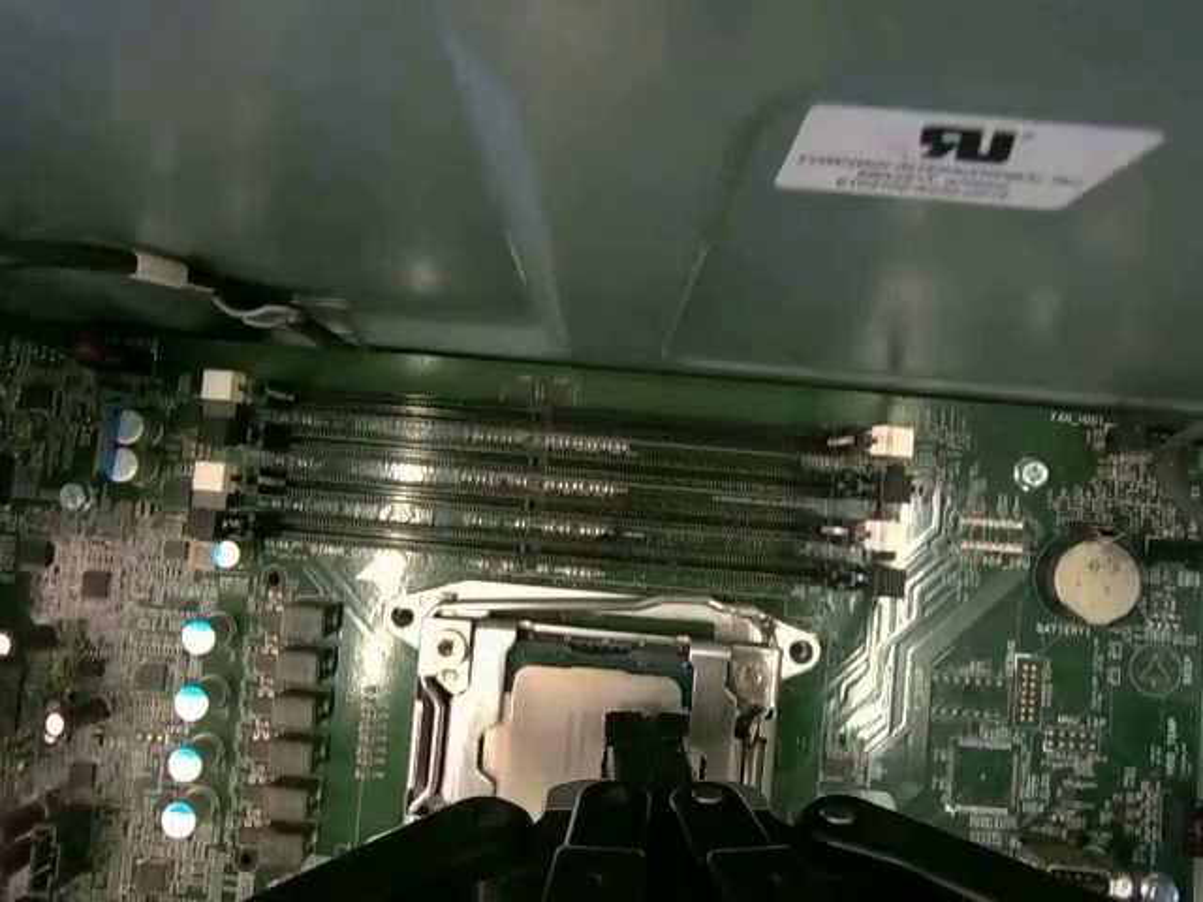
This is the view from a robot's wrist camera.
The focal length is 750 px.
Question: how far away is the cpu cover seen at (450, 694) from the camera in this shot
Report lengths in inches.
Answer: Measured from the camera, the cpu cover seen at (450, 694) is 6.8 inches away.

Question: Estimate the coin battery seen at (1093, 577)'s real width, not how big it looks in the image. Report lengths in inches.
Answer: The span of the coin battery seen at (1093, 577) from edge to edge is 0.8 inches.

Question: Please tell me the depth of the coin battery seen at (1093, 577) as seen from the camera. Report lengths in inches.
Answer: The estimated depth of the coin battery seen at (1093, 577) from the camera is 6.7 inches.

